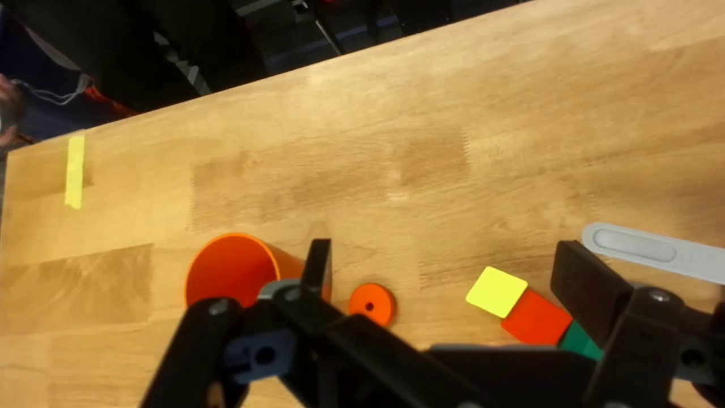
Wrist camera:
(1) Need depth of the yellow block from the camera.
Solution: I'd say 0.278 m.
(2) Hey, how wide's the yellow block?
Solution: About 0.029 m across.
